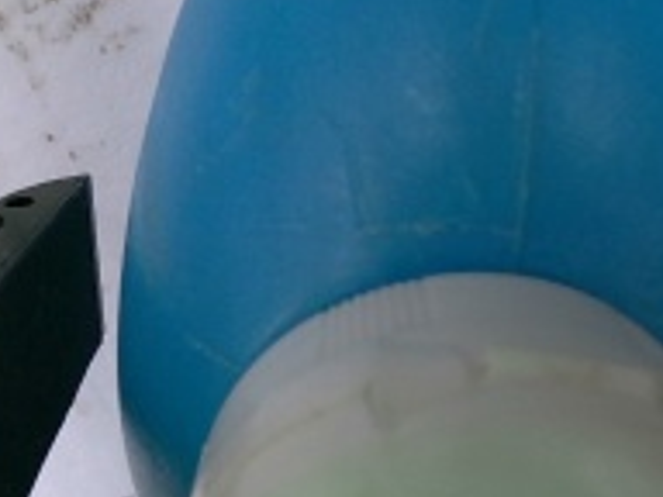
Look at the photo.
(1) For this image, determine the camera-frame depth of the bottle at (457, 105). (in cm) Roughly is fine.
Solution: around 7 centimetres
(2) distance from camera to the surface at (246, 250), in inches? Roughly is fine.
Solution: around 3 inches
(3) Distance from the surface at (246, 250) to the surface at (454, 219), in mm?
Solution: around 19 millimetres
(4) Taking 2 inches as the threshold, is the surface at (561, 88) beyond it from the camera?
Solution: yes
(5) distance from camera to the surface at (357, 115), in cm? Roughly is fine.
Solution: around 7 centimetres
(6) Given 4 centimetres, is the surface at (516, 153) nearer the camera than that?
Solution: no
